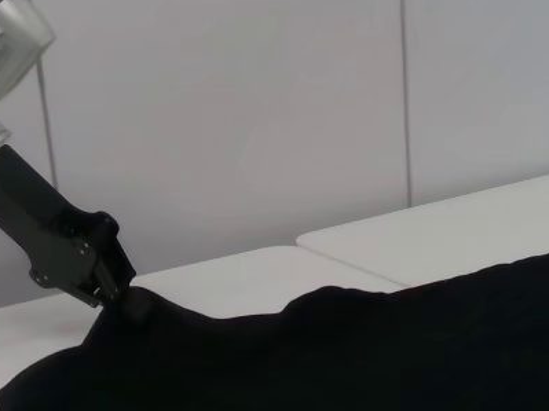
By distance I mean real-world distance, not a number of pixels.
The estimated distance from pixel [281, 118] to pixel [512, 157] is 13.1 inches.
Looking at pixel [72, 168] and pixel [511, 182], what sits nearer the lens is pixel [72, 168].
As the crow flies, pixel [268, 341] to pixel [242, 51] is 14.5 inches.
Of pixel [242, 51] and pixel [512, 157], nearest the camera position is pixel [242, 51].
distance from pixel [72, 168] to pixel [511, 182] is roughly 21.6 inches
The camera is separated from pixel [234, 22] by 32.8 inches.
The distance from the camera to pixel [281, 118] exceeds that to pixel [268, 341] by 11.9 inches.
